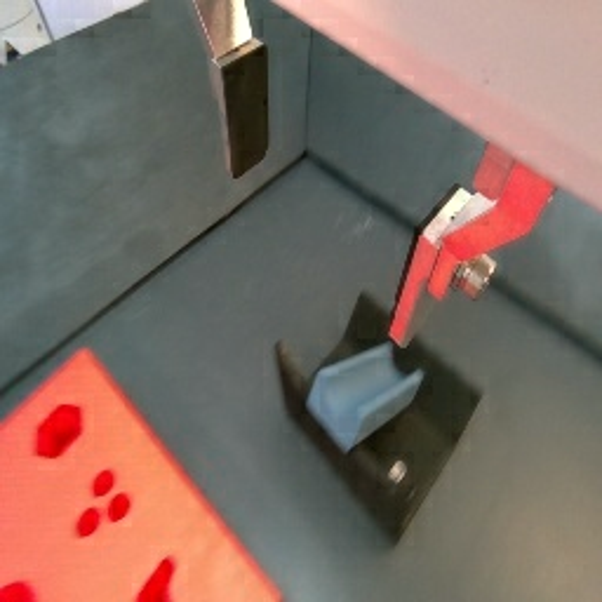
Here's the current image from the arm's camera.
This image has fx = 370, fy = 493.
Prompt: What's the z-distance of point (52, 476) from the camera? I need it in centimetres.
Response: 26.1 cm

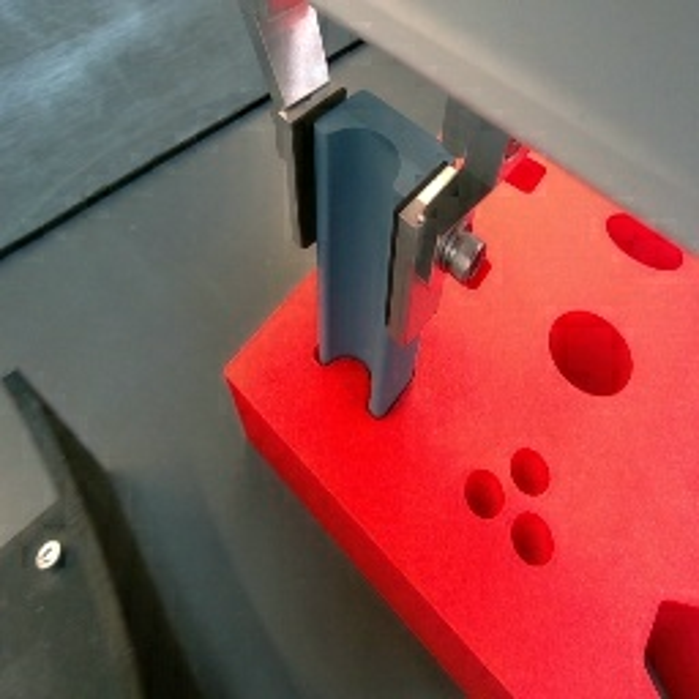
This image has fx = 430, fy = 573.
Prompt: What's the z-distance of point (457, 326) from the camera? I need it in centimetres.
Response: 21.4 cm

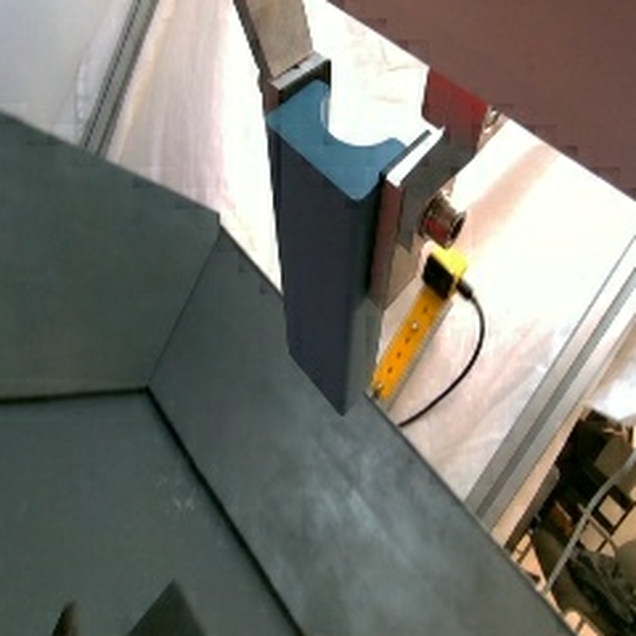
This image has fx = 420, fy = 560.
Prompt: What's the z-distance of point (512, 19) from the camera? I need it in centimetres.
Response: 6.6 cm

